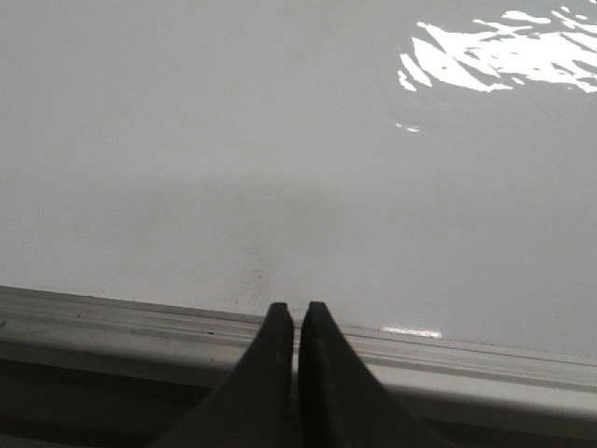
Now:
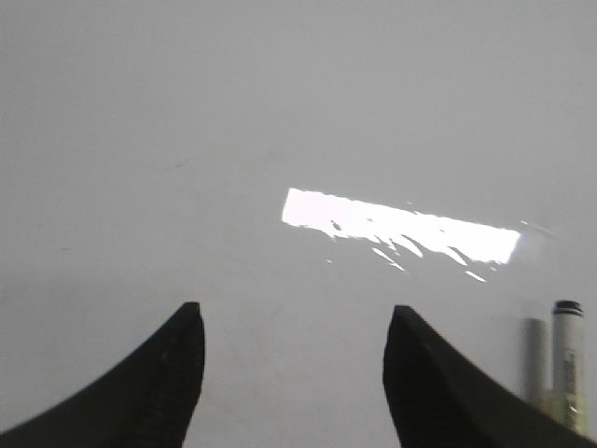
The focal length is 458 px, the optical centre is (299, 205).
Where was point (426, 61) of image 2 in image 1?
out of view
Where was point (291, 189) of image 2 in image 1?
out of view
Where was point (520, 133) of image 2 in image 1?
out of view
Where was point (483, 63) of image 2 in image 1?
out of view
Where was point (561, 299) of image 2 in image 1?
out of view
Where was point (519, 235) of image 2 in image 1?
out of view
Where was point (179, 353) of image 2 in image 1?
on the gripper
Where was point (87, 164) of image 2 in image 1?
out of view
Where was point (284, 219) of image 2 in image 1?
out of view
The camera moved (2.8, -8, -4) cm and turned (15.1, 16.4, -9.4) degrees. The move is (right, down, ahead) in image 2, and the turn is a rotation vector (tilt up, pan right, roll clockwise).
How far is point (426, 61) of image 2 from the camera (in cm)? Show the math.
In image 1: out of view, so can't triangulate
Estimated depth ≈ 31.7 cm
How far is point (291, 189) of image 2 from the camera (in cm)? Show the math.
In image 1: out of view, so can't triangulate
Estimated depth ≈ 25.6 cm
